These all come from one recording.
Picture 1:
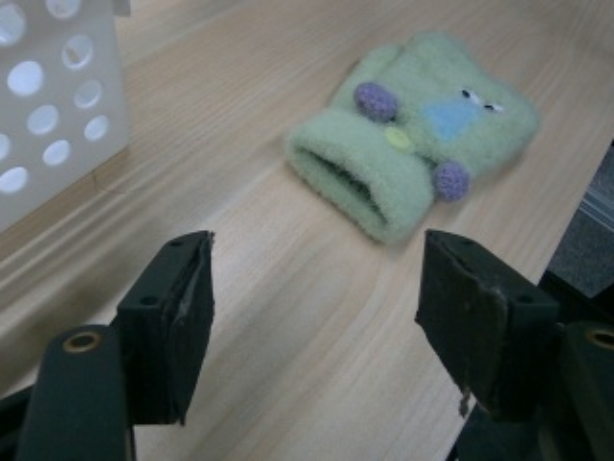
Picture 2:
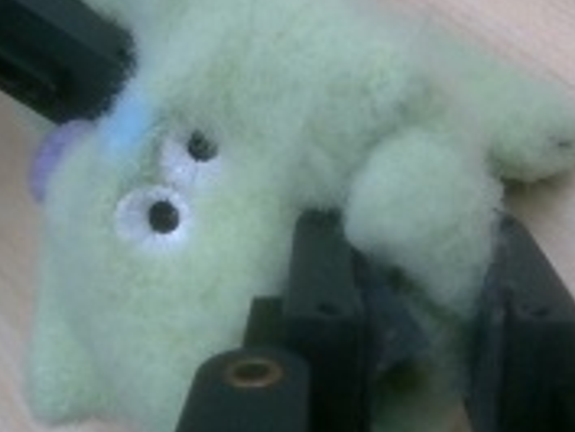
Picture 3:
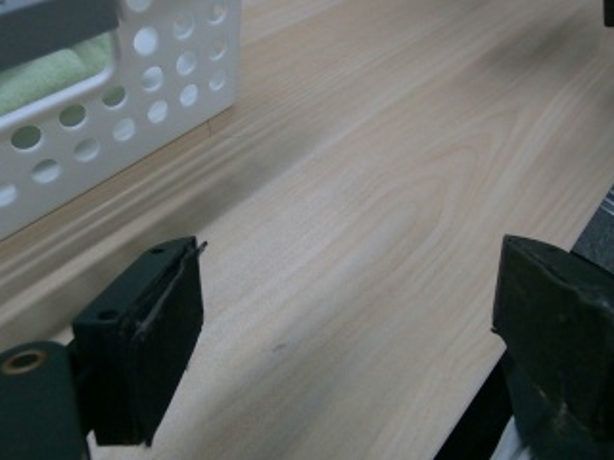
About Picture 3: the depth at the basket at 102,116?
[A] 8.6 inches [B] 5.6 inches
[B]
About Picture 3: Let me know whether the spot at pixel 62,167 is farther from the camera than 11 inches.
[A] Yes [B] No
[B]
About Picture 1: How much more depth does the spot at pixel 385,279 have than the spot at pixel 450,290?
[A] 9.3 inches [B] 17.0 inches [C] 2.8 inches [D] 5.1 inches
[C]
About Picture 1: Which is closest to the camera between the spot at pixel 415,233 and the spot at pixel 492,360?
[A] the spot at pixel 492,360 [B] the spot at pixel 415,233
[A]
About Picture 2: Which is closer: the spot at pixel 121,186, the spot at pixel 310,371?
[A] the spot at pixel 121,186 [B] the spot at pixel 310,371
[B]
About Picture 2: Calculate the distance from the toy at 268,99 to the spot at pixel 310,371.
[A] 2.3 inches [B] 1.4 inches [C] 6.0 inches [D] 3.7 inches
[B]
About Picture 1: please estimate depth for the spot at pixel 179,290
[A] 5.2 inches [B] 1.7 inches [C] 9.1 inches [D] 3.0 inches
[D]
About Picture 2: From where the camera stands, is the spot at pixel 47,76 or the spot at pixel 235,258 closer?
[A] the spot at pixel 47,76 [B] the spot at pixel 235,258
[B]
